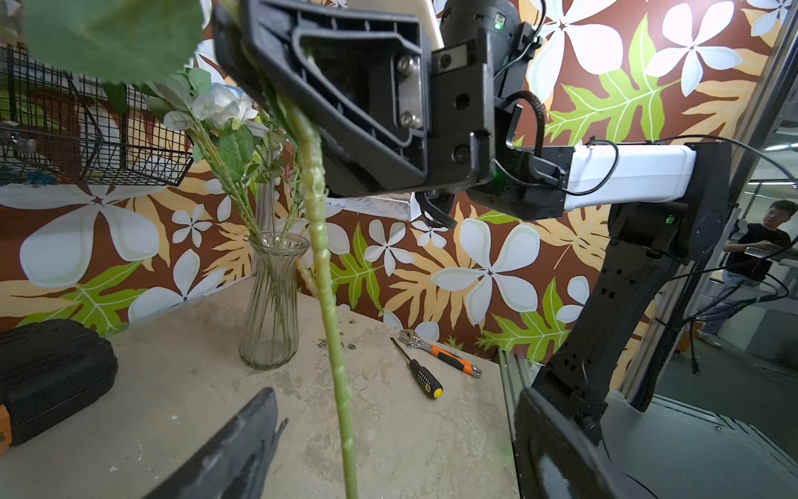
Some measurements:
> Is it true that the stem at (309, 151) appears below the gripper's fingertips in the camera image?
no
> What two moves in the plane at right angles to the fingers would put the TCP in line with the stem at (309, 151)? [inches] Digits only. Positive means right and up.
[-1.1, +2.9]
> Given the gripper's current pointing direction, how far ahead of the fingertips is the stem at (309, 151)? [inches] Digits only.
1.2
